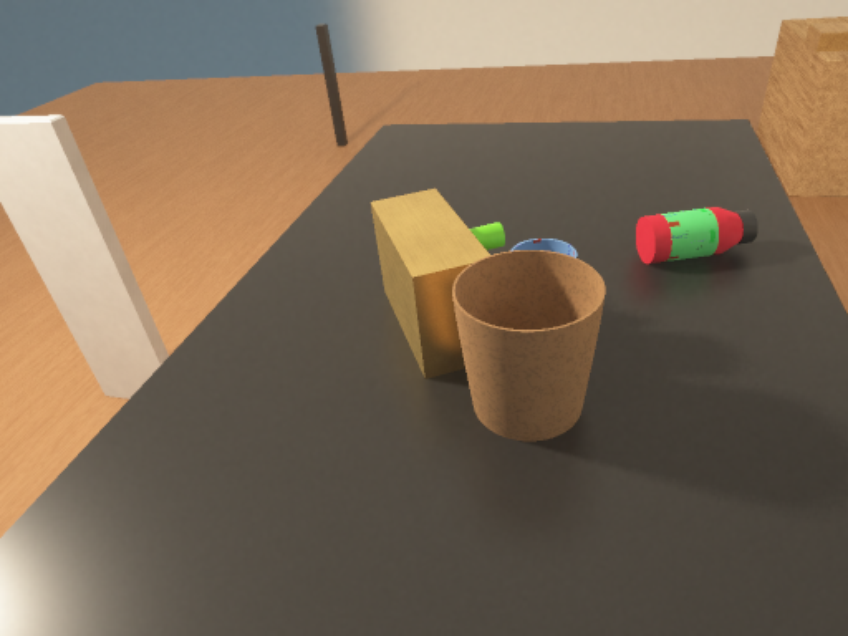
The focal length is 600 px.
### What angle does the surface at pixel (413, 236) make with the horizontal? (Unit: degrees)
0 degrees

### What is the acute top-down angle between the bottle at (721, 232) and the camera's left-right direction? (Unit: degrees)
6 degrees

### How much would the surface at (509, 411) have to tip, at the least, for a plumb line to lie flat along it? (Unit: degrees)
6 degrees

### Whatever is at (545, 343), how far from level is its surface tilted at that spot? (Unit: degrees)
86 degrees

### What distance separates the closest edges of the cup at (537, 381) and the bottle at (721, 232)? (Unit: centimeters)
16.3 cm

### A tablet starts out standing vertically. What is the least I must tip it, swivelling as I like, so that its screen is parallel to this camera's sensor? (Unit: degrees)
35 degrees

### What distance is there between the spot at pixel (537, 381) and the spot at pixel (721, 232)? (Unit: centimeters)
28.2 cm

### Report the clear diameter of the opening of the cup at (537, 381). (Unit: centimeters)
8.9 cm

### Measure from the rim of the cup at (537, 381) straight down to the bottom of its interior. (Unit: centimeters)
9.2 cm

